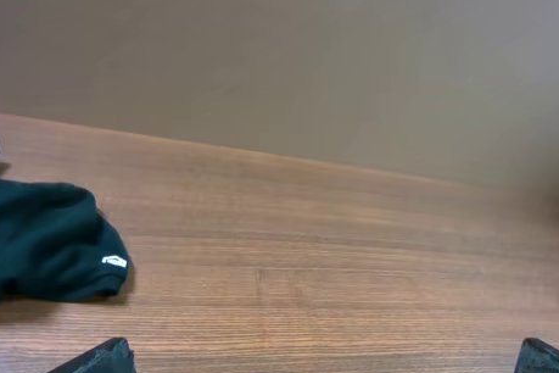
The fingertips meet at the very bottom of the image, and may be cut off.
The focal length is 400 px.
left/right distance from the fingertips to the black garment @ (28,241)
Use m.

left 0.214 meters

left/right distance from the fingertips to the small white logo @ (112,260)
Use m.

left 0.172 meters

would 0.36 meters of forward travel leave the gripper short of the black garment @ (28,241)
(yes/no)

no

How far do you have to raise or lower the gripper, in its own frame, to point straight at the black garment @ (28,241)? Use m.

down 0.066 meters

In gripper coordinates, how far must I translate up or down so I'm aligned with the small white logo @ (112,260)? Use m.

down 0.096 meters

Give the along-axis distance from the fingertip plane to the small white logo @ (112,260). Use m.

0.196 meters

